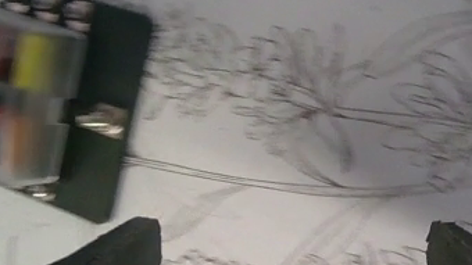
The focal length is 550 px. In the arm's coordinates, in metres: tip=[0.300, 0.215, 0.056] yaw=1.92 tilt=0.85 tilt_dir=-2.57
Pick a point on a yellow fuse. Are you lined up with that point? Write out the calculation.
Yellow fuse: at (34, 67)
Spot straight below the gripper: (321, 208)
Error right in the picture ≈ -0.099 m
Error up in the picture ≈ 0.051 m
Picture right, in the arm's axes = (cos(yaw), sin(yaw)) = (cos(1.92), sin(1.92)) = (-0.342, 0.940)
Picture up, in the arm's axes = (-sin(yaw), cos(yaw)) = (-0.940, -0.342)
Move = error right · picture right + error up · picture up = -0.099 · (-0.342, 0.940) + 0.051 · (-0.940, -0.342) = (-0.014, -0.111) m
Goal = tip + move = (0.300, 0.215) + (-0.014, -0.111) = (0.286, 0.104) m
Length of the move = √((-0.014)² + (-0.111)²) = 0.112 m
Lined up (within 0.02 m)? 0.112 ≥ 0.02, so no
